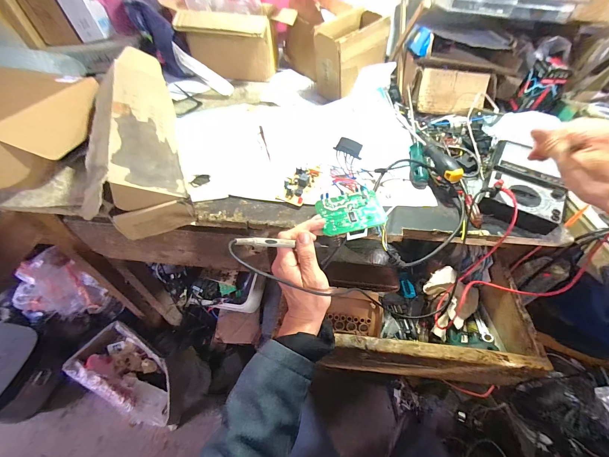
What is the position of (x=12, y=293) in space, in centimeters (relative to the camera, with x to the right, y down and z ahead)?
(-105.2, 23.5, 95.8)

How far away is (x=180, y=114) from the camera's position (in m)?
0.610

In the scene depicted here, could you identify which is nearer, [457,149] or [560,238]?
[560,238]

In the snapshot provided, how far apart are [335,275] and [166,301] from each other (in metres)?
0.671

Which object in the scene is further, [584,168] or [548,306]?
[548,306]

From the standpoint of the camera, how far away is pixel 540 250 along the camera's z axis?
0.475 metres

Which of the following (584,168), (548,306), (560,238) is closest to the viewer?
(584,168)

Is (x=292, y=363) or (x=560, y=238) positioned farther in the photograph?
(x=560, y=238)

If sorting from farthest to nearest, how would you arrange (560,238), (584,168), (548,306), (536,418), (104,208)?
(548,306)
(536,418)
(560,238)
(104,208)
(584,168)

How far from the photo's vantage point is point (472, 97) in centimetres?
56.3

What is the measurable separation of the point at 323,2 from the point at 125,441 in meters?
1.454

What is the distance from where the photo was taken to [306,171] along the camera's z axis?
487 millimetres

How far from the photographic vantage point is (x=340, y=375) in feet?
3.311

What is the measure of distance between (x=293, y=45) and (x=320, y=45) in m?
0.177

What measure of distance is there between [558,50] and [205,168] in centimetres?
77.9

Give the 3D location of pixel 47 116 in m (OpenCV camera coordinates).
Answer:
(-0.488, -0.213, 0.505)

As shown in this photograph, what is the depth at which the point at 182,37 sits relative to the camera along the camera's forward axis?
0.661 metres

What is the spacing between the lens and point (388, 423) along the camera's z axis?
0.938 m

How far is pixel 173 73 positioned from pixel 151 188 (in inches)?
20.27

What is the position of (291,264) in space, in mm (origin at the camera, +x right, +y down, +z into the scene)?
(-17, 45, 334)

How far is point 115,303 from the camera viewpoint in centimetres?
96.7

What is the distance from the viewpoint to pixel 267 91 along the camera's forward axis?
693mm

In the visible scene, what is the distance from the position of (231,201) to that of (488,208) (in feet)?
1.393
